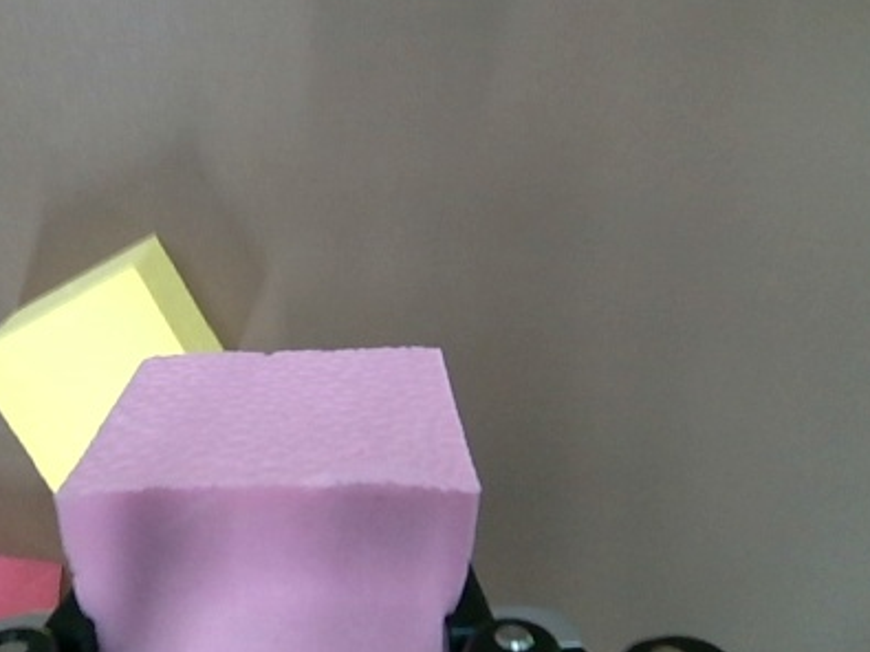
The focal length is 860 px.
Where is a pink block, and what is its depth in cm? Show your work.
Position in the image: (269, 509)
Edges: (69, 561), (468, 561)
Size in pixels = 468 - 69 = 399 px
True size ≈ 5.8 cm
Distance = focal length × true size / size in pixels = 860 × 5.8 / 399 = 12.5 cm
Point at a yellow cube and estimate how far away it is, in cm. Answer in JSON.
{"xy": [58, 366], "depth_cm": 26.9}
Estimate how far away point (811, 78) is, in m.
0.335
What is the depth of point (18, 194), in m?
0.317
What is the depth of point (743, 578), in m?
0.378
